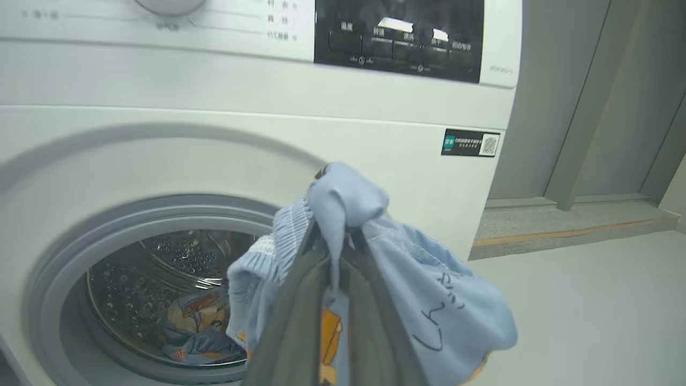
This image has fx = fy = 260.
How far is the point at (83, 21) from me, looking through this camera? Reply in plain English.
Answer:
I'd estimate 0.151 m.
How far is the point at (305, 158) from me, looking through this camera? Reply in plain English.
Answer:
I'd estimate 0.216 m.
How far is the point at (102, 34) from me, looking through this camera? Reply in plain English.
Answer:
I'd estimate 0.155 m.
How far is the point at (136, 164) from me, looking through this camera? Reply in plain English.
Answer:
I'd estimate 0.193 m.
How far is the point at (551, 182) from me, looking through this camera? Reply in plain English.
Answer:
I'd estimate 1.594 m.
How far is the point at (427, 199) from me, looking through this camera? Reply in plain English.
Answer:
I'd estimate 0.261 m.
